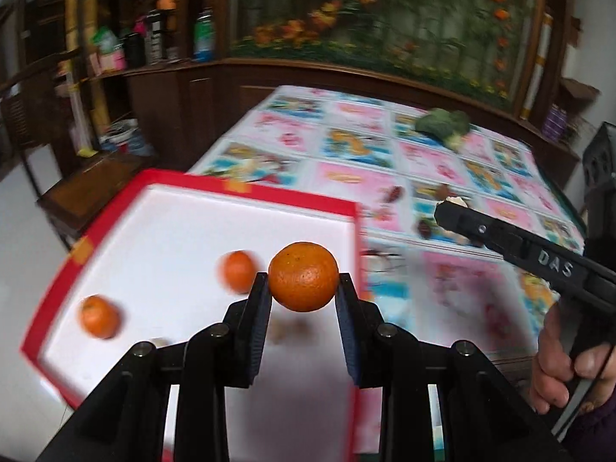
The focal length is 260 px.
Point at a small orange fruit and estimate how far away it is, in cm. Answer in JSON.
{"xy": [238, 266], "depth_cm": 18.8}
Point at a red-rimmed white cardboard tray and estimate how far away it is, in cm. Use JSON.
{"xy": [152, 251], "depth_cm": 22.4}
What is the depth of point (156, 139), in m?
1.47
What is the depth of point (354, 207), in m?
0.28
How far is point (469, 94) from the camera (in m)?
1.17
